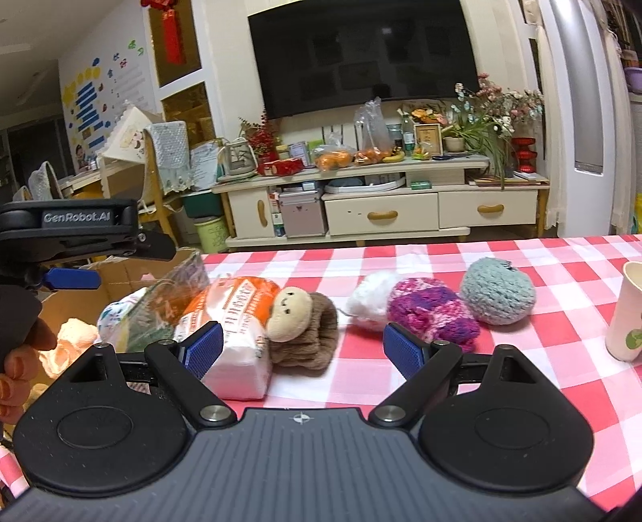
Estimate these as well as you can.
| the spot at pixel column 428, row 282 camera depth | 0.256 m |
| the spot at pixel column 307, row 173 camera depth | 1.339 m |
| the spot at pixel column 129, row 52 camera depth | 1.545 m |
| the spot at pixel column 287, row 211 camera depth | 1.408 m |
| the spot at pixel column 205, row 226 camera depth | 1.644 m |
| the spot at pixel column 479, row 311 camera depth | 0.255 m |
